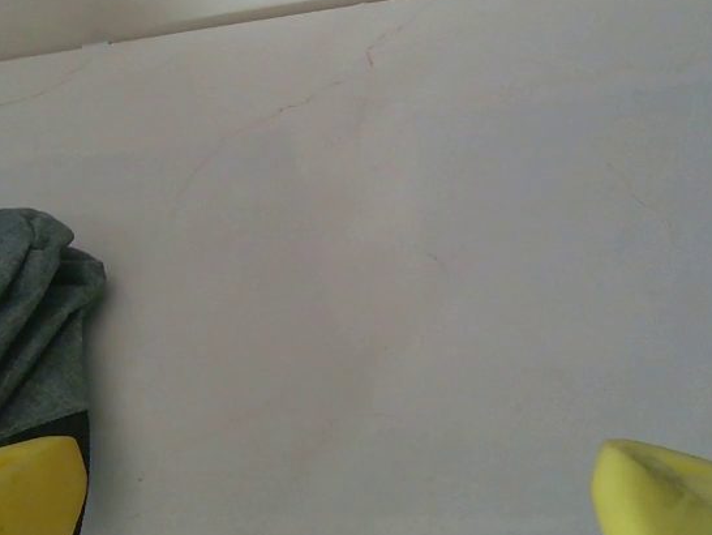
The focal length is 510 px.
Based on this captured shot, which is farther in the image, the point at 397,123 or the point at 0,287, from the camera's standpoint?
the point at 397,123

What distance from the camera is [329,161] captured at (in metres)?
0.26

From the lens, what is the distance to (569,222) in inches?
8.45

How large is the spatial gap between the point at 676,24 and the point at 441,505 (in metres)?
0.30

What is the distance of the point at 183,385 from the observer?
18.6 centimetres

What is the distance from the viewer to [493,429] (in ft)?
0.54

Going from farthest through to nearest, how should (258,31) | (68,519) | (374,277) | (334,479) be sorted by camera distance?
(258,31), (374,277), (334,479), (68,519)

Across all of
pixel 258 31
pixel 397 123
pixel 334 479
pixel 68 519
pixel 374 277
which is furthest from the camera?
pixel 258 31

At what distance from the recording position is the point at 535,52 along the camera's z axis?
0.980 feet

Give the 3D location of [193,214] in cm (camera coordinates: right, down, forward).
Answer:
(-7.9, -2.6, 24.6)

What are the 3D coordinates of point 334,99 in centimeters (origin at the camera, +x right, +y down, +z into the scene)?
(-1.3, -9.5, 29.4)

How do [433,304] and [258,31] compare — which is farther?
[258,31]

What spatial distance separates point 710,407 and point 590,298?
5.0 centimetres

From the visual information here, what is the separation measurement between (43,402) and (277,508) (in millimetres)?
91

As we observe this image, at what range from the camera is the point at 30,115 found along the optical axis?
33.0cm

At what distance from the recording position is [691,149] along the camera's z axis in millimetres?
233

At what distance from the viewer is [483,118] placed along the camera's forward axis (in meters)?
0.27

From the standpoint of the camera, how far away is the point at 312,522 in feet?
0.49

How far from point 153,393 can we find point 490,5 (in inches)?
12.28

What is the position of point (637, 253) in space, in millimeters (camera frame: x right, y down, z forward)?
(107, -5, 200)

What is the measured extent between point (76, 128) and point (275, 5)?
0.18 meters

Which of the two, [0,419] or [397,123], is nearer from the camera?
[0,419]

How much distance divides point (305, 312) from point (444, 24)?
0.757 ft
